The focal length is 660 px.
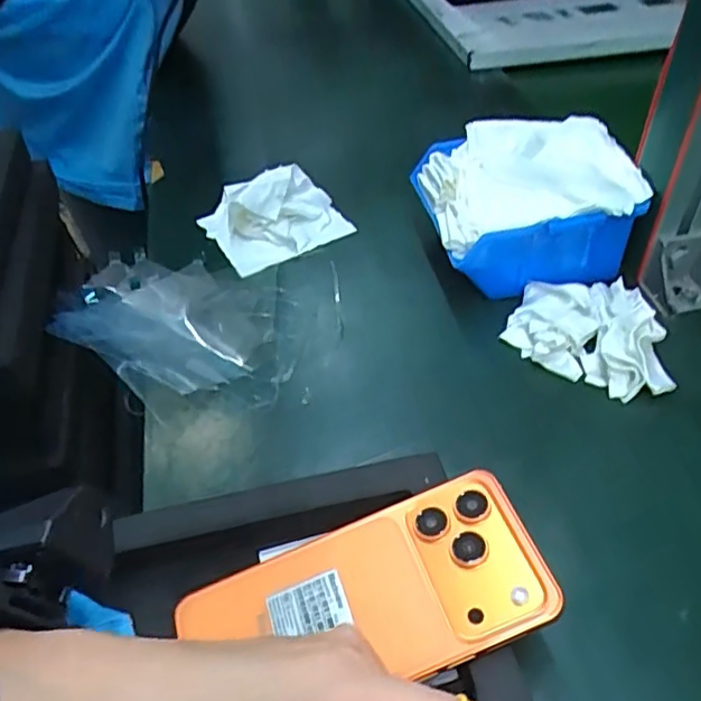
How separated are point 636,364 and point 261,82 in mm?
474

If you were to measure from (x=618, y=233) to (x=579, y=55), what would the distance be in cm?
33.9

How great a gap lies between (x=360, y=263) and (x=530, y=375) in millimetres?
162

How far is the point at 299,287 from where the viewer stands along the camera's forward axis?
0.480 metres

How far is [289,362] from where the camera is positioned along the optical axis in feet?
1.453

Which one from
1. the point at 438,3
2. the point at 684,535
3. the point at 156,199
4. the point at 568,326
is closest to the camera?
the point at 684,535

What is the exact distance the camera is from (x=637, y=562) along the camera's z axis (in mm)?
329

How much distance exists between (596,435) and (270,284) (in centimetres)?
23.9

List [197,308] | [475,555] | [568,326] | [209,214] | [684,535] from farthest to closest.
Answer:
1. [209,214]
2. [197,308]
3. [568,326]
4. [684,535]
5. [475,555]

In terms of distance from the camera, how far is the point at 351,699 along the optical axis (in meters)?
0.186

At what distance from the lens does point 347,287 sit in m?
0.486

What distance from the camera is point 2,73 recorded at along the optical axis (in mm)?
700

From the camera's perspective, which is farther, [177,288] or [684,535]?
[177,288]

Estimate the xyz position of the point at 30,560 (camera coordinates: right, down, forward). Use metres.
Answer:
(-0.111, 0.073, 0.231)

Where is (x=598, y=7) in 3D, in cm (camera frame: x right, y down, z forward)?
(28.8, -39.9, 77.2)

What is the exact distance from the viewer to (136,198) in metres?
0.759

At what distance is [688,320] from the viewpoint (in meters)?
0.438

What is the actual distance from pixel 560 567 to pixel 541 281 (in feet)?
0.666

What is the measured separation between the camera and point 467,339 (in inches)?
17.70

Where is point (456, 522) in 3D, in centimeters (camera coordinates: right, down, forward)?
(4.9, 7.9, 30.5)

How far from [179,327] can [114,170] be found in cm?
37.5

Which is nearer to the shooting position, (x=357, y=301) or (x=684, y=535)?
(x=684, y=535)

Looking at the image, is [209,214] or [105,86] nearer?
[209,214]
